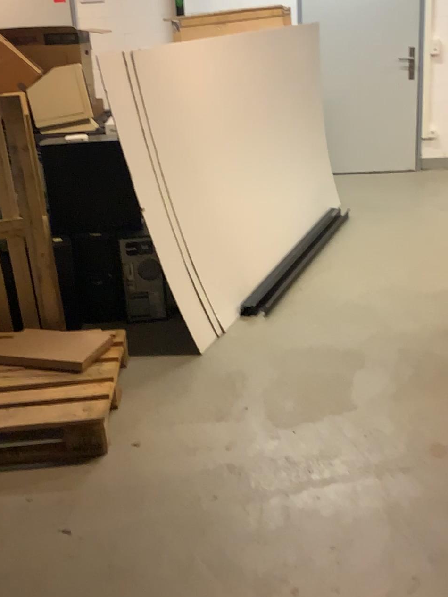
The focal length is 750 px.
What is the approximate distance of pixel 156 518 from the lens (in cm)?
238

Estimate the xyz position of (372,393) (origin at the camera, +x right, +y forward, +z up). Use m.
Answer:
(0.59, 3.00, -0.38)

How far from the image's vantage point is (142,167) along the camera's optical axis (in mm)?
3337

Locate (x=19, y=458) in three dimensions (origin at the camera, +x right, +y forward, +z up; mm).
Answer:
(-719, 2724, -558)

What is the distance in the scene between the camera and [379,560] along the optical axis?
2.14 m

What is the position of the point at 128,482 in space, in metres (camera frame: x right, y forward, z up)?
(-0.32, 2.57, -0.61)

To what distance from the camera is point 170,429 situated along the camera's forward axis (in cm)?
286

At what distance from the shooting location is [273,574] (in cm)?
212

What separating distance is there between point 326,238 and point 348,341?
1.55m

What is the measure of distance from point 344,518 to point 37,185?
2007mm

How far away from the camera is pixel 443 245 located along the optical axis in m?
4.65

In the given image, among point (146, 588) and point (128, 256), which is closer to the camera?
point (146, 588)

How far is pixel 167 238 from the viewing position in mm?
3478

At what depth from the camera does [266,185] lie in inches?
180

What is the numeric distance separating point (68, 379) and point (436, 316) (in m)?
1.80

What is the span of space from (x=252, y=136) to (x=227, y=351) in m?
1.59

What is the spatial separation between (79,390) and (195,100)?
1.76 m

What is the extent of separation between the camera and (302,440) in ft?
8.93

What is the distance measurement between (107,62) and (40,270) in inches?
40.1
